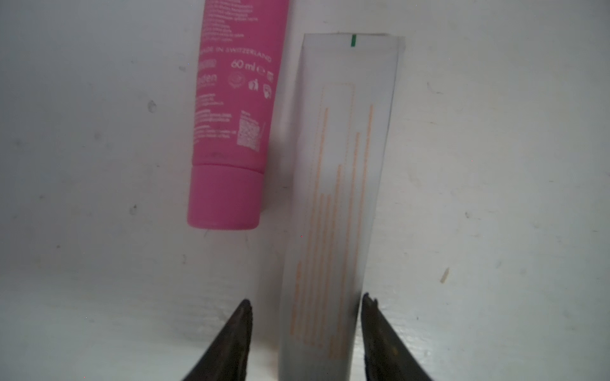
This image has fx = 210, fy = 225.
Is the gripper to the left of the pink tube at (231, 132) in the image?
No

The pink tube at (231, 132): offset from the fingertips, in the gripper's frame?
Left by 2.9 cm, up by 6.8 cm, forward by 2.3 cm

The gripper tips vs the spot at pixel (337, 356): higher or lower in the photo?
Higher

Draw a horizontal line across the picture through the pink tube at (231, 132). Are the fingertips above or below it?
Below

